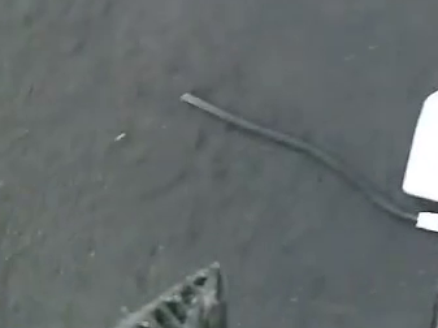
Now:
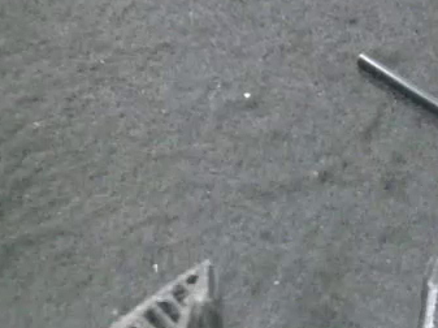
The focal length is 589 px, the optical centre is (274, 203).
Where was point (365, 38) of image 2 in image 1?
[186, 80]
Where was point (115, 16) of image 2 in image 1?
[25, 99]
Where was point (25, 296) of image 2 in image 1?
[24, 285]
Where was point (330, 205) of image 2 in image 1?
[181, 198]
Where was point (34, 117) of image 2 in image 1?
out of view
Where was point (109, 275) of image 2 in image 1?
[66, 265]
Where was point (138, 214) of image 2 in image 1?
[72, 226]
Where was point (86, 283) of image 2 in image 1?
[55, 272]
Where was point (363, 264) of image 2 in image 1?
[205, 230]
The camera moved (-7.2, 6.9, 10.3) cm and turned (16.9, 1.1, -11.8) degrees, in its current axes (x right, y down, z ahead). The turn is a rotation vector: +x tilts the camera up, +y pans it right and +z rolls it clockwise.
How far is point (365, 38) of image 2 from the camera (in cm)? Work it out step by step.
In image 1: (186, 80)
Lens distortion: small
Corrected for the turn = (186, 80) rotated by (-16.9, -1.1, 11.8) degrees = (185, 238)
Disparity in y = 238 - 38 = 200 px
Pixels from centre = 238 - 203 = 35 px
Depth = (focal length * move down - pixels from centre * move ahead) / disparity = (589 * 6.9 - 35 * 10.3) / 200 = (4064.1 - 360.5) / 200 = 3703.6 / 200 = 18.5 cm
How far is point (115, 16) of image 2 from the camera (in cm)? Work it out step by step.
In image 1: (25, 99)
Lens distortion: small
Corrected for the turn = (25, 99) rotated by (-16.9, -1.1, 11.8) degrees = (25, 223)
Disparity in y = 223 - 16 = 207 px
Pixels from centre = 223 - 203 = 20 px
Depth = (focal length * move down - pixels from centre * move ahead) / disparity = (589 * 6.9 - 20 * 10.3) / 207 = (4064.1 - 206) / 207 = 3858.1 / 207 = 18.6 cm
